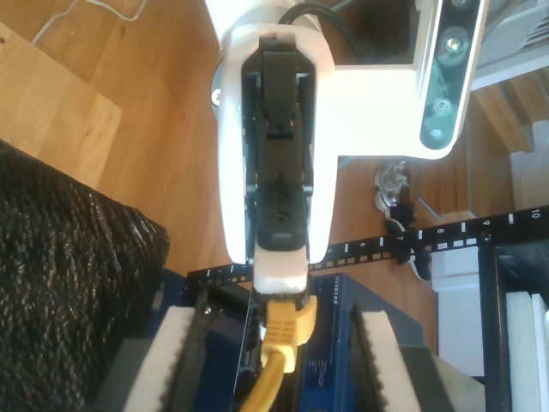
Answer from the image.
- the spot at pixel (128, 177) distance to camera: 188.1cm.
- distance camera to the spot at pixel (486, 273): 50.9cm.
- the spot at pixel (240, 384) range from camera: 58.8cm.
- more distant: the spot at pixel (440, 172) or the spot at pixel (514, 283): The spot at pixel (440, 172).
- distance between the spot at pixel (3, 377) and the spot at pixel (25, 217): 15.2cm.
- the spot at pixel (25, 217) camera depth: 52.4cm.
